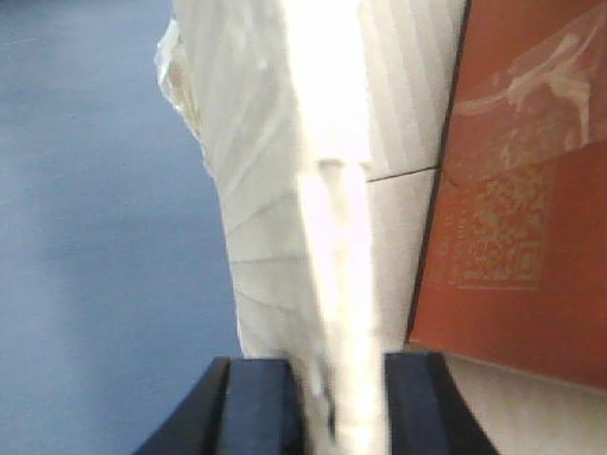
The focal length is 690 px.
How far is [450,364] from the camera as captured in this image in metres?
0.253

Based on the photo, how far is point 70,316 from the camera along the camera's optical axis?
54.7cm

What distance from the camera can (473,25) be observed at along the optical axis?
10.06 inches

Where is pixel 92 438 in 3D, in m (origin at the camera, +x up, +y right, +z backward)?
(-0.152, -0.151, -0.508)

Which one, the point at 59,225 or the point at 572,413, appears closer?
the point at 572,413

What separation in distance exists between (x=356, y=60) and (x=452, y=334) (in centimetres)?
16.1

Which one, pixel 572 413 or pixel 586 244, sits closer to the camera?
pixel 586 244

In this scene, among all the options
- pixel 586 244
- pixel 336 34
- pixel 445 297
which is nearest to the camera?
pixel 336 34

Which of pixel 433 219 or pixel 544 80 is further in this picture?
pixel 433 219

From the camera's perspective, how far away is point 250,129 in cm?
10.5

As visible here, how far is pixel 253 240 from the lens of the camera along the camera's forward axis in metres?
0.123

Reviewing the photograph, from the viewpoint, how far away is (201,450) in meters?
0.084

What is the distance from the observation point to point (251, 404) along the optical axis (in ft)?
0.306

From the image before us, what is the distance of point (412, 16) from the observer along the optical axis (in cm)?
26.7

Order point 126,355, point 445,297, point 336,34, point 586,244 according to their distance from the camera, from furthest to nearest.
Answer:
1. point 126,355
2. point 445,297
3. point 586,244
4. point 336,34

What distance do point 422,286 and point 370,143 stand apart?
0.190 feet

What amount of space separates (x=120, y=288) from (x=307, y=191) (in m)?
0.507

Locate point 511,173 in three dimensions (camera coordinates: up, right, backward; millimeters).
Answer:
(16, 62, -206)

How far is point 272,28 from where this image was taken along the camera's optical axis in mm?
82

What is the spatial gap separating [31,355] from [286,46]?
50.5 cm

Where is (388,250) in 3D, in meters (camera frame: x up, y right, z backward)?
(-0.009, 0.032, -0.261)

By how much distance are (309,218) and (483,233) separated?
0.146 metres

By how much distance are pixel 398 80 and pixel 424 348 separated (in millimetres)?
103
